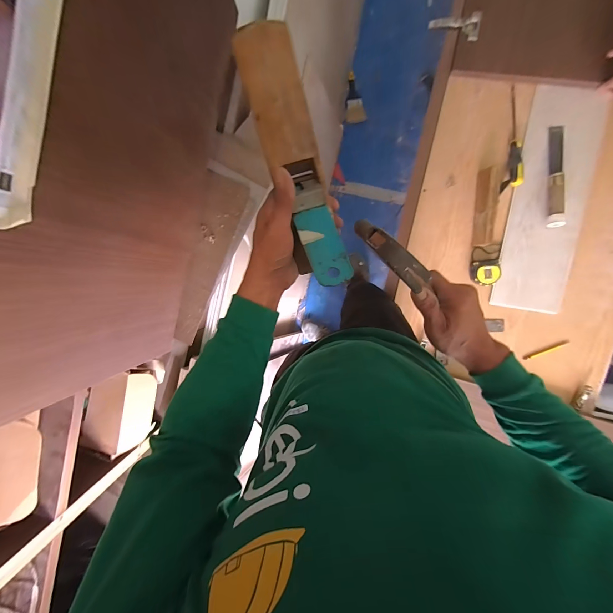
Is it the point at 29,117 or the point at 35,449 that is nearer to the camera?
the point at 29,117

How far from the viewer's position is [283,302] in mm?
1400

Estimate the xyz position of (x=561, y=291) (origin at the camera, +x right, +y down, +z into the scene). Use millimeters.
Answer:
(691, -40, 764)

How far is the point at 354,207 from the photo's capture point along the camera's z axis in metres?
1.369

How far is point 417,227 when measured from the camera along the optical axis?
0.782 m

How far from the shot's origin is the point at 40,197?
1.054 feet

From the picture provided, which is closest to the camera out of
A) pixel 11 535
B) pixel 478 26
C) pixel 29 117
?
pixel 29 117

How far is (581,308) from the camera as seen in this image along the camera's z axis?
76.4 cm

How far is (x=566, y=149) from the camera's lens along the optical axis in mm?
724

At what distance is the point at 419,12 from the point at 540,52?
89.2cm

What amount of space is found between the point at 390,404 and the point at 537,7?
1.004 m

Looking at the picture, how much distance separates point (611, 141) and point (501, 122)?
0.276 meters

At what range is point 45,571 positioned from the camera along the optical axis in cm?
51.1

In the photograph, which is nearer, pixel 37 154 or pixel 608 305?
pixel 37 154

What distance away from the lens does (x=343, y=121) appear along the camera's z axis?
1350 mm

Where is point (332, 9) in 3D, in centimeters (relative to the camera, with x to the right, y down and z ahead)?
(9.7, -110.9, 105.1)

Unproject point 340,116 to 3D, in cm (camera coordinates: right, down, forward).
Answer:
(16.0, -89.1, 131.8)

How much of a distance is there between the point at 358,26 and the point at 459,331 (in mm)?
1609

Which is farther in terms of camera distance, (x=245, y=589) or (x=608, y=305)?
(x=608, y=305)

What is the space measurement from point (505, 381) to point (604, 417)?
4.443 feet

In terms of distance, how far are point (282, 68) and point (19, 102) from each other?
0.269 metres

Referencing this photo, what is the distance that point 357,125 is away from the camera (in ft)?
4.500

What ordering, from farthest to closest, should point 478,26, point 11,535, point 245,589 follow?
point 478,26, point 11,535, point 245,589
